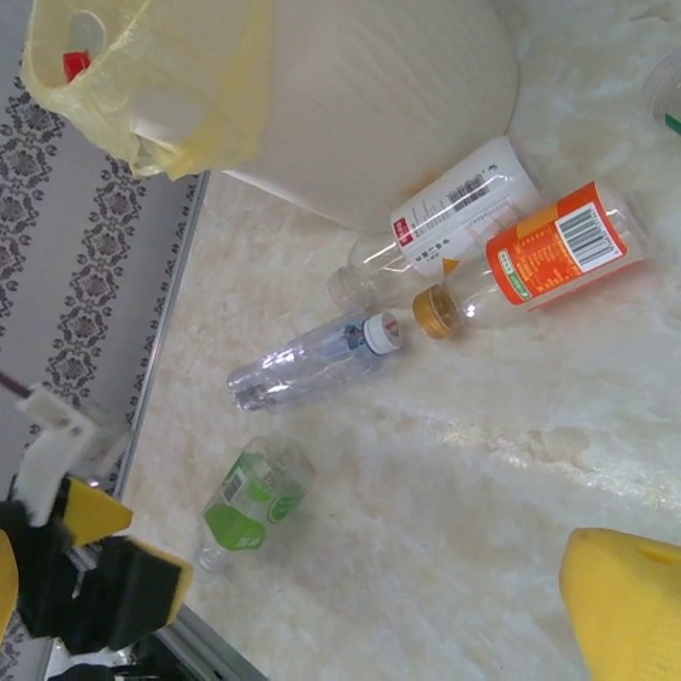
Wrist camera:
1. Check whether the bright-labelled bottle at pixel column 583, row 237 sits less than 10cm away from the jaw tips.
no
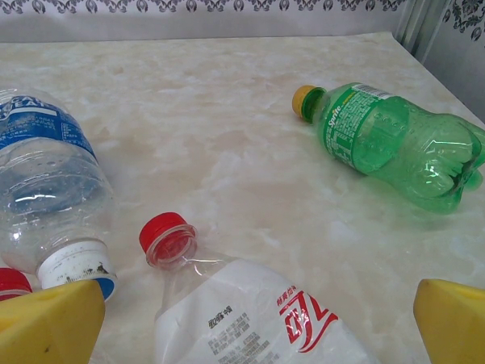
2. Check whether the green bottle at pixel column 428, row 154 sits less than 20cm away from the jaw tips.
yes
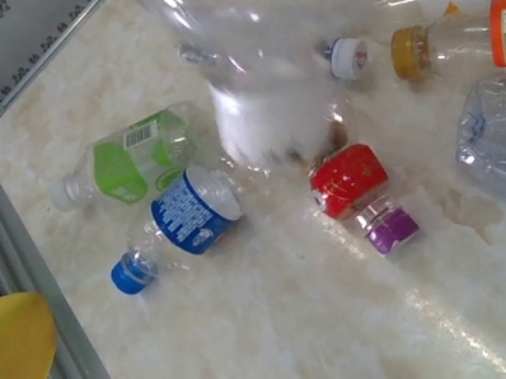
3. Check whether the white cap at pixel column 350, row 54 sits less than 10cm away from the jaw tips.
no
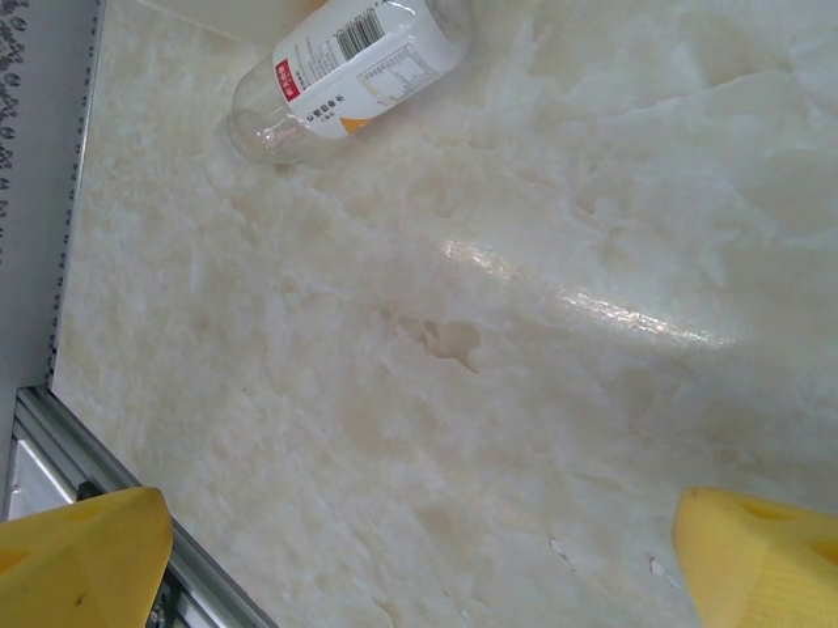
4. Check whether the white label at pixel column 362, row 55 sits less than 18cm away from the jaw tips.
no
